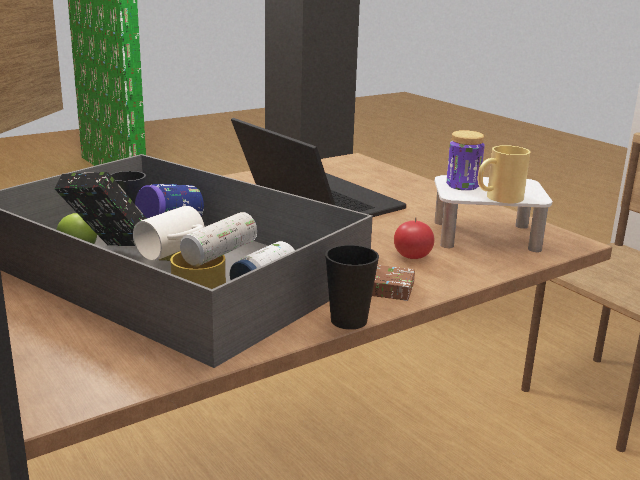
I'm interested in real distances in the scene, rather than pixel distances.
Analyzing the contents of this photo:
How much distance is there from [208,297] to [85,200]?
417mm

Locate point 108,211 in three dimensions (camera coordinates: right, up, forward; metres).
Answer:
(-0.374, 0.050, 1.340)

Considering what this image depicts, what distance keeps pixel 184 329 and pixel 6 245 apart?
439 millimetres

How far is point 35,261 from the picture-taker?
4.190 ft

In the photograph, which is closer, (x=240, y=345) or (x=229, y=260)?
(x=240, y=345)

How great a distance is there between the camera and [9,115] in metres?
5.717

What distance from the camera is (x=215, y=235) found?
1.204m

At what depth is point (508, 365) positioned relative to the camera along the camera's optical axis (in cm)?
273.7

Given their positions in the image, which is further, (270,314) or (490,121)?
(490,121)

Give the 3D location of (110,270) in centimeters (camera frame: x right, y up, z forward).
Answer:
(-31.9, -4.6, 115.4)

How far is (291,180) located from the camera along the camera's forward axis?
1.662 metres

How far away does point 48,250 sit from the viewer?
1243 mm

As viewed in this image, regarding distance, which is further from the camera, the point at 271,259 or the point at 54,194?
the point at 54,194

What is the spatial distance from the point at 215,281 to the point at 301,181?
1.562 feet

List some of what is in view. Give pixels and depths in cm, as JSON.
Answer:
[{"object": "box", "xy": [101, 205], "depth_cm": 132.8}, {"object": "mug", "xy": [506, 174], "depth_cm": 144.7}]

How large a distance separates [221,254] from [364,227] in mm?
257

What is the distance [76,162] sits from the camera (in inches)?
196.31

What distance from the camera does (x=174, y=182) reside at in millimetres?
1609
